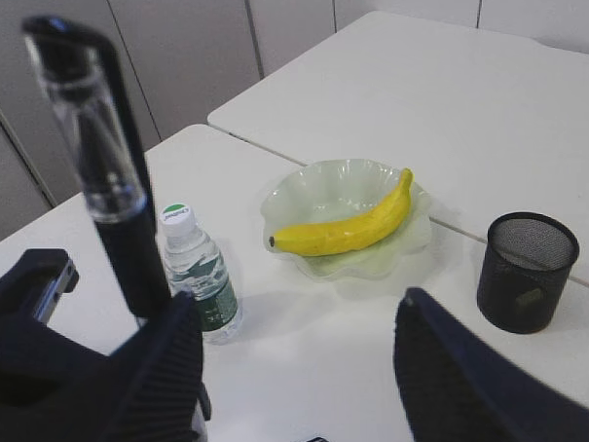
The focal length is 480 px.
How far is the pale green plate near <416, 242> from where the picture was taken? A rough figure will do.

about 59 cm

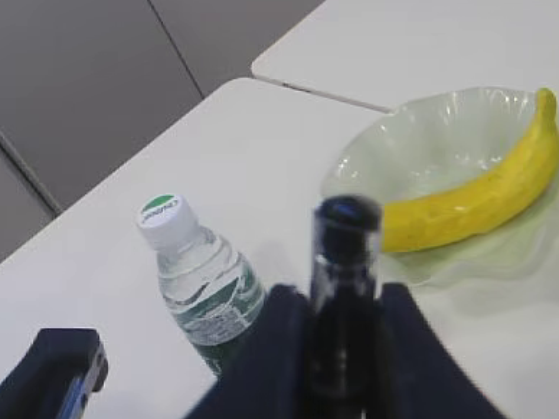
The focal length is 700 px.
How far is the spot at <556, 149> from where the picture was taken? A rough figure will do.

about 53 cm

